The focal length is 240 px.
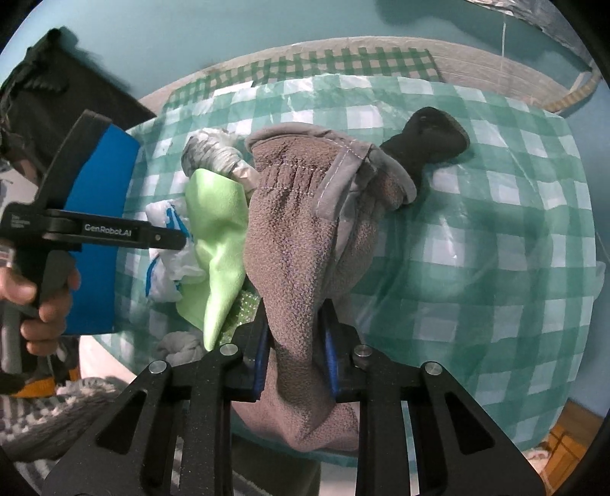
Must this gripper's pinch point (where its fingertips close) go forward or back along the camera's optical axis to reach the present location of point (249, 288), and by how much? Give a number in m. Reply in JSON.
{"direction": "forward", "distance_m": 0.052}

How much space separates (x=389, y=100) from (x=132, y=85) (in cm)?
129.4

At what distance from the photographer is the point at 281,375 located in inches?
3.63

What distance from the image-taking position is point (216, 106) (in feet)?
0.84

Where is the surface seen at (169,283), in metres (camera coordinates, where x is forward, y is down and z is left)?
(0.199, 0.035, 0.120)

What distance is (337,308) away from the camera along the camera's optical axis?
120mm

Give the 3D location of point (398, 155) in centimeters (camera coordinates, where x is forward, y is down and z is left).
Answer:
(14.6, -6.5, -7.3)

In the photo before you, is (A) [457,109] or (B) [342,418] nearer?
(B) [342,418]

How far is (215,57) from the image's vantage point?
689 millimetres

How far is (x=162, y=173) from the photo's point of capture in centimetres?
26.4

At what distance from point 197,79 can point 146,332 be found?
1061 millimetres

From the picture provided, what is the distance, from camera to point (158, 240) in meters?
0.16

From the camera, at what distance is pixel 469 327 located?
137 millimetres

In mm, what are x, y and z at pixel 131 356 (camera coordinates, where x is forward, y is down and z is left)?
(233, 146, 220)

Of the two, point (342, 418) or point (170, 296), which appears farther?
point (170, 296)

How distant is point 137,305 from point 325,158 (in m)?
0.28

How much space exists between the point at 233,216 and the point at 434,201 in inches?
6.25

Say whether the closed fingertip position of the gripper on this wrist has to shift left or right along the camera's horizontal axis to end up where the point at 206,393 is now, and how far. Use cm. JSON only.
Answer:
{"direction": "left", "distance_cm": 2.7}

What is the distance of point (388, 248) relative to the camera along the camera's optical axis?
0.556ft

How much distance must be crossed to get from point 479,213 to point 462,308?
0.08 m

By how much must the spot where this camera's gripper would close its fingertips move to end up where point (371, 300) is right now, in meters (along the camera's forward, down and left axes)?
(0.037, 0.003, -0.055)

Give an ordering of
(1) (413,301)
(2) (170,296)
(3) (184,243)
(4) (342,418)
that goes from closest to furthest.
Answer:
(4) (342,418) → (1) (413,301) → (3) (184,243) → (2) (170,296)

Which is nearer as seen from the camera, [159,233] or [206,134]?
[159,233]

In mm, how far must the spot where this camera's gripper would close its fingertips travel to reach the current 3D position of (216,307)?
77

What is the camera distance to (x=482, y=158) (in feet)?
0.50

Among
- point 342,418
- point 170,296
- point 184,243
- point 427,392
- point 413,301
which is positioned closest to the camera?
point 427,392

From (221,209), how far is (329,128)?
4.99 inches
